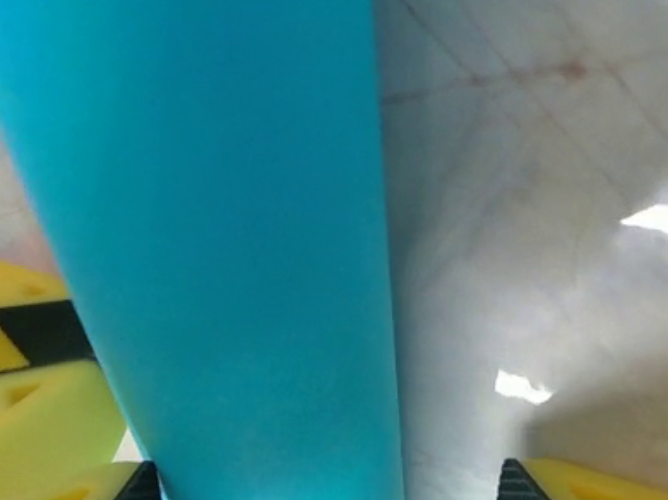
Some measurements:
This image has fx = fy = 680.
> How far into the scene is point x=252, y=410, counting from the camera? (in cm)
It's 7.8 centimeters away.
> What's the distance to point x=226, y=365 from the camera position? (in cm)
7.4 centimeters.
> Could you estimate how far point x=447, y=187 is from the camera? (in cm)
7.6 centimeters or so.
